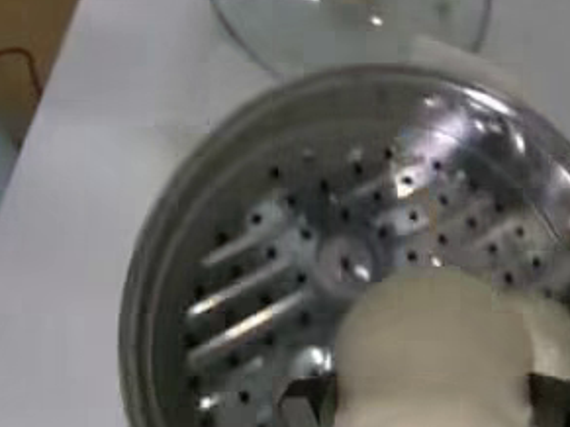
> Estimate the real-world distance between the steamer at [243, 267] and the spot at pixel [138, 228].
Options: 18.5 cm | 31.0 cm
18.5 cm
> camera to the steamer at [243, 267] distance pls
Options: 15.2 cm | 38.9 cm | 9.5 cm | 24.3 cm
38.9 cm
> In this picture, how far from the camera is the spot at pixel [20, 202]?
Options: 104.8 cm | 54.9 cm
54.9 cm
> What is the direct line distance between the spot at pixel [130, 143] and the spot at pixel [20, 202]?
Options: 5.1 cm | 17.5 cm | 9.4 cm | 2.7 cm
9.4 cm
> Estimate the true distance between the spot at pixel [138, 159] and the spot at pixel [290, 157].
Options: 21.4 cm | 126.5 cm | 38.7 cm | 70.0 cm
21.4 cm
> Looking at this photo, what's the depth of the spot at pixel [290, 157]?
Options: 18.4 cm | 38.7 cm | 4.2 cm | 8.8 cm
38.7 cm
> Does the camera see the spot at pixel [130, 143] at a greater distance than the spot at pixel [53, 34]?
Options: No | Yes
No
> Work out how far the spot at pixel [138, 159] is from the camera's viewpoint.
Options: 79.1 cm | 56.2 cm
56.2 cm
